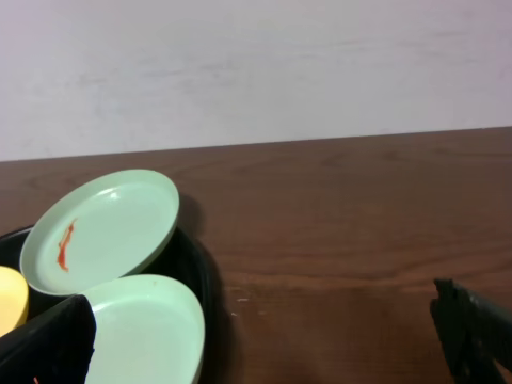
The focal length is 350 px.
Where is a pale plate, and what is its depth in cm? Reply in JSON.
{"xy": [121, 209], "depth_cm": 42.5}
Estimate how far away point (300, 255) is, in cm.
35.7
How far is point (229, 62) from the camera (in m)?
0.555
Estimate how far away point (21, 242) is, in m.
0.420
